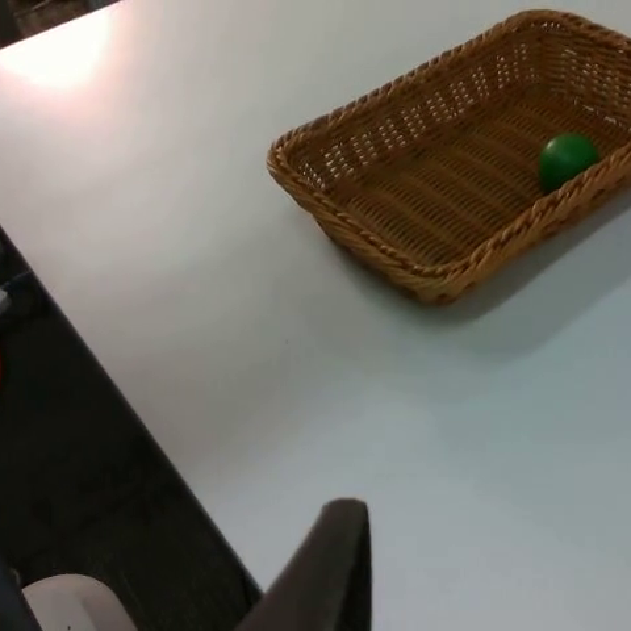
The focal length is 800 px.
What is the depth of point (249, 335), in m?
0.539
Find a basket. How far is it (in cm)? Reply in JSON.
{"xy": [416, 176], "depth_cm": 62.4}
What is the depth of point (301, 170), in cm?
58.4
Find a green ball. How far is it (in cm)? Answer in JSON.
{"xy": [568, 154], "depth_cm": 56.6}
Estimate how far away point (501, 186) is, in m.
0.610
